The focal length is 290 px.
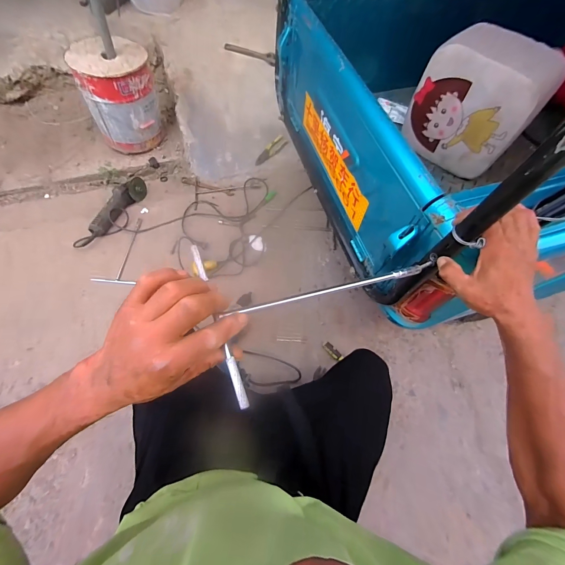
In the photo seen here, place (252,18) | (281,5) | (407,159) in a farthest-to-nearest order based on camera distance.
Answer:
(252,18) > (281,5) > (407,159)

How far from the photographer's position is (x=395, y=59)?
89.7 centimetres

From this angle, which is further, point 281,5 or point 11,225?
point 11,225

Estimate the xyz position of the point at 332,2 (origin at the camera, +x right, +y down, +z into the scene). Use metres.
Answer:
(0.125, -0.698, 0.721)

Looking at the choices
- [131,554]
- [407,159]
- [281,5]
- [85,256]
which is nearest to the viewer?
[131,554]

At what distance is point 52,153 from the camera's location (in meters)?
1.395

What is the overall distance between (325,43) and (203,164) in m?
0.827

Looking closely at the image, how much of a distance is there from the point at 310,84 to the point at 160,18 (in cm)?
133.0

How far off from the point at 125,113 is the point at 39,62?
726mm

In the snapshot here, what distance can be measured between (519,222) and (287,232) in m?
0.874

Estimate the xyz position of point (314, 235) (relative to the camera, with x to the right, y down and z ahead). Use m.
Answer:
(0.128, -0.186, 1.155)

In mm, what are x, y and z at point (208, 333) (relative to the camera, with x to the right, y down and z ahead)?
(-68, 46, 264)

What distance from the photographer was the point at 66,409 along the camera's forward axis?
0.270m

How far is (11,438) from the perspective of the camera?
10.38 inches

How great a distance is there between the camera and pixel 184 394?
56.3cm

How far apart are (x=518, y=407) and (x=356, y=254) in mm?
425

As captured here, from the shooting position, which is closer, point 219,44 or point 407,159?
point 407,159

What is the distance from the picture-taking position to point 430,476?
0.832m

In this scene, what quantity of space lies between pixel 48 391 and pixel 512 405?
52.4 cm

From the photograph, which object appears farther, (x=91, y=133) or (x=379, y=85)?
(x=91, y=133)

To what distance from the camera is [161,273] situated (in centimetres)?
27.3

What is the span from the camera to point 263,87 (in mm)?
1448

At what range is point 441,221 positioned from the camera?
433 millimetres
